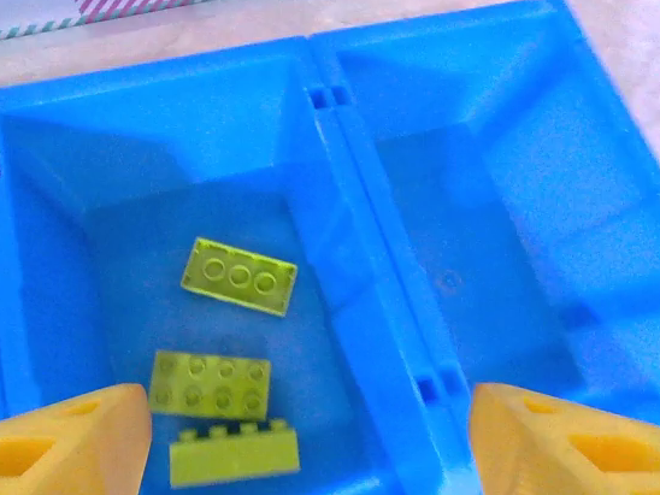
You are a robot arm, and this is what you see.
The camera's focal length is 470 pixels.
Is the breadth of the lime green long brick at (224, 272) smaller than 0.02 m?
nope
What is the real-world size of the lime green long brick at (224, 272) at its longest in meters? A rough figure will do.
0.06 m
